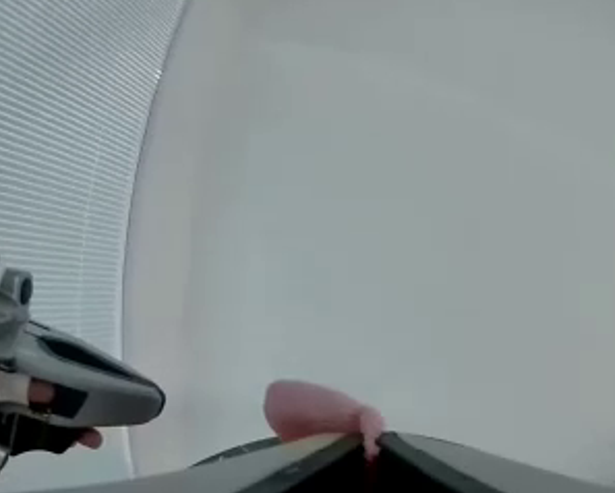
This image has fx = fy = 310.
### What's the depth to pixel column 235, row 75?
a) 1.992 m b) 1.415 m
b) 1.415 m

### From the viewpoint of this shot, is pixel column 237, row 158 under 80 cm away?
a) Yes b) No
b) No

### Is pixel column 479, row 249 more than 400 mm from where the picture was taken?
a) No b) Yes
b) Yes

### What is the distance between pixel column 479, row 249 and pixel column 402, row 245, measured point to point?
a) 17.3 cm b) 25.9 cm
b) 25.9 cm

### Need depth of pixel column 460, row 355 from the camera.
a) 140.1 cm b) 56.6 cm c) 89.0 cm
c) 89.0 cm

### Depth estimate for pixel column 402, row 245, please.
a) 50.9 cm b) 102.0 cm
b) 102.0 cm

